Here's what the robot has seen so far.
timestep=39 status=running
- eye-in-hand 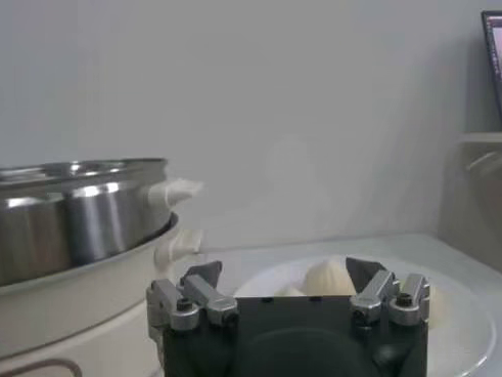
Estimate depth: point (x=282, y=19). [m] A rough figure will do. 0.65
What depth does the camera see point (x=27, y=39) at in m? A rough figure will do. 0.62
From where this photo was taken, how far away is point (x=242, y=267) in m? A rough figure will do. 0.62
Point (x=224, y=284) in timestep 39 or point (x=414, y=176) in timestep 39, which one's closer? point (x=224, y=284) in timestep 39
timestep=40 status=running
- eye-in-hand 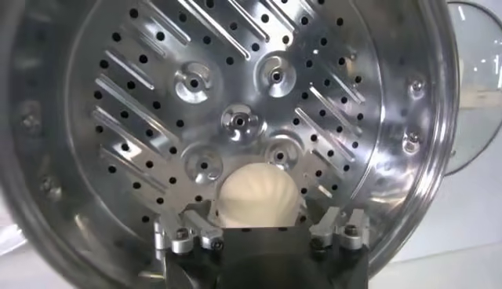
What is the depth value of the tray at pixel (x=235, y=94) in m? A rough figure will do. 0.22
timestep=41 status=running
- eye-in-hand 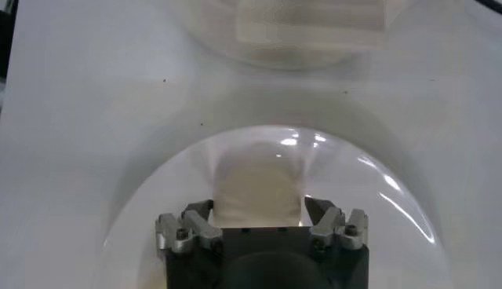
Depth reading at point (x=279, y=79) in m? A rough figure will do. 0.27
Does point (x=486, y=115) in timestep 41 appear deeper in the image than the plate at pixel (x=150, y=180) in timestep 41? Yes
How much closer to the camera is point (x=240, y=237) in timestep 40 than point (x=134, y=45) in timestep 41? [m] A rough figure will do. 0.11
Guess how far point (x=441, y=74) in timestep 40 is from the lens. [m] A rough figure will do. 0.18
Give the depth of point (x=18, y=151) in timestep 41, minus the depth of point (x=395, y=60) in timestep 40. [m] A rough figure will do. 0.04
